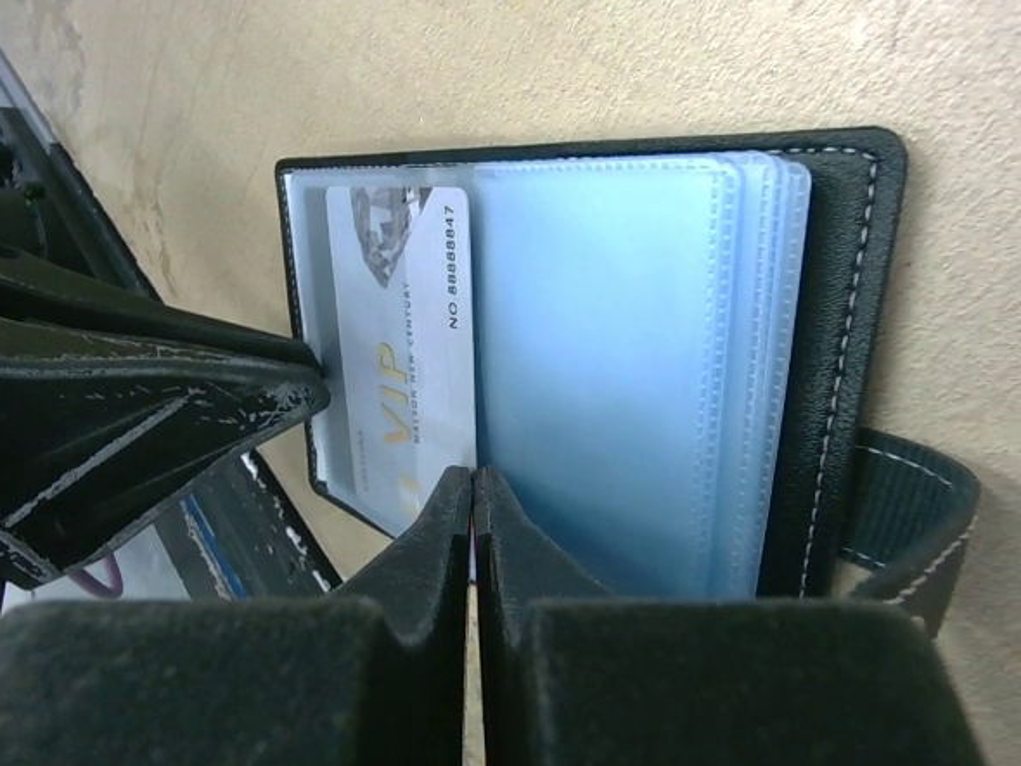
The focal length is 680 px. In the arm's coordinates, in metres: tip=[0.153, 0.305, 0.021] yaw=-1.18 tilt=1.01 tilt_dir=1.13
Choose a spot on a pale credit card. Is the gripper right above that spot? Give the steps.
Pale credit card: at (400, 241)
Where the gripper would land: (509, 468)
Error right in the image ~ -0.021 m
Error up in the image ~ 0.051 m
Image right, in the arm's axes = (cos(yaw), sin(yaw)) = (cos(-1.18), sin(-1.18)) = (0.381, -0.925)
Image up, in the arm's axes = (-sin(yaw), cos(yaw)) = (0.925, 0.381)
Move = error right * image right + error up * image up = -0.021 * (0.381, -0.925) + 0.051 * (0.925, 0.381) = (0.039, 0.039) m
Goal = tip + move = (0.153, 0.305) + (0.039, 0.039) = (0.192, 0.344) m
Length of the move = sqrt(0.039**2 + 0.039**2) = 0.055 m
Lined up (within 0.02 m)? 0.055 >= 0.02, so no
